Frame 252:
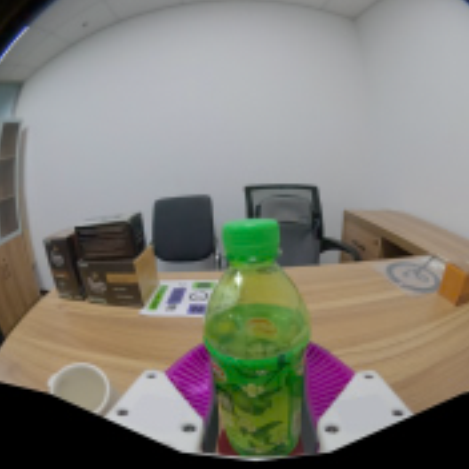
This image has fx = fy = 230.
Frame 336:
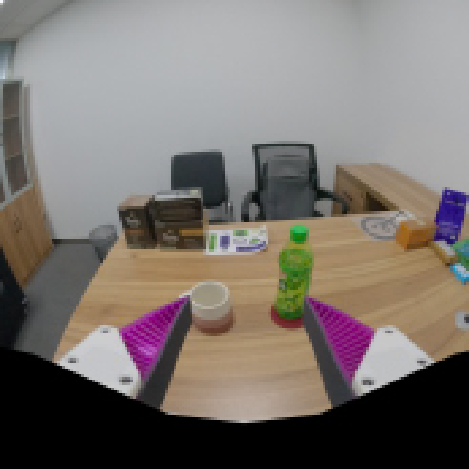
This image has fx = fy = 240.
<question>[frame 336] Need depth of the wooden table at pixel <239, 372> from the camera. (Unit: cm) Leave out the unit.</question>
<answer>36.4</answer>
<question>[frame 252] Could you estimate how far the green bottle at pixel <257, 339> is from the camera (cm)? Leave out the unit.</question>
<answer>9.0</answer>
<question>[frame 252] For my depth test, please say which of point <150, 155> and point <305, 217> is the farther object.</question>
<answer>point <150, 155></answer>
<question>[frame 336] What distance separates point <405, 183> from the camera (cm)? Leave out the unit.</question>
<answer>113.3</answer>
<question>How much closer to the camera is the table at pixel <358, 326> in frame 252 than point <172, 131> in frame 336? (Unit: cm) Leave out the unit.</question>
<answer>134.5</answer>
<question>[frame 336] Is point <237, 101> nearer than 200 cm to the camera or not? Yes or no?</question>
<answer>yes</answer>
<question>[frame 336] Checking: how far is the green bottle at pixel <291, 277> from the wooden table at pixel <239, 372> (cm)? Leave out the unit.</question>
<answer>19.3</answer>
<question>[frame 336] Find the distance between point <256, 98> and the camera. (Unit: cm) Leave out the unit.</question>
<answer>155.6</answer>
